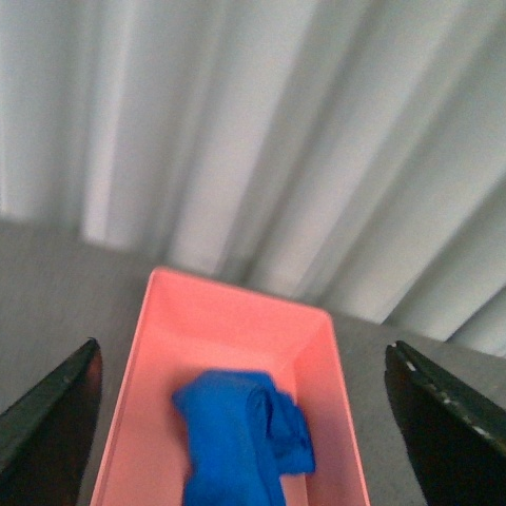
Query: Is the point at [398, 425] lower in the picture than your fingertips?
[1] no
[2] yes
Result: [2]
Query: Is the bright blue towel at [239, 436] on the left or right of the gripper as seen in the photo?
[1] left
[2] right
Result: [2]
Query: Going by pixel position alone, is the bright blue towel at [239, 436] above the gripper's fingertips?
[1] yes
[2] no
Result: [2]
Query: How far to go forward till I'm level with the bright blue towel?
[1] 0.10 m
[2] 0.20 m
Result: [2]
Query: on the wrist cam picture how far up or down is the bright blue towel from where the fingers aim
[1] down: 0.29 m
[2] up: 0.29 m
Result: [1]
